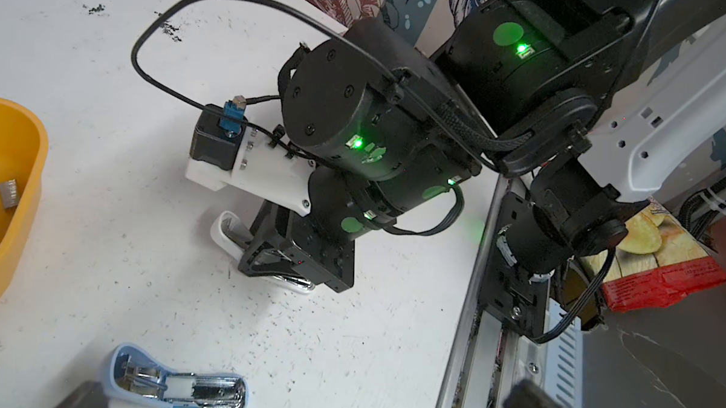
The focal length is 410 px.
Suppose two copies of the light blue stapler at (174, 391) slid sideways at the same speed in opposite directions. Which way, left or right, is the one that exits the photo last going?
right
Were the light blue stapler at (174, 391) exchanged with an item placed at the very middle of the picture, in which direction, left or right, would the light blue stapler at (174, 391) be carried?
right
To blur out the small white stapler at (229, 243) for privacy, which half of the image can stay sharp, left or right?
right
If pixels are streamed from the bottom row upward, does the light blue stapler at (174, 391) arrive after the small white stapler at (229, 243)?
no
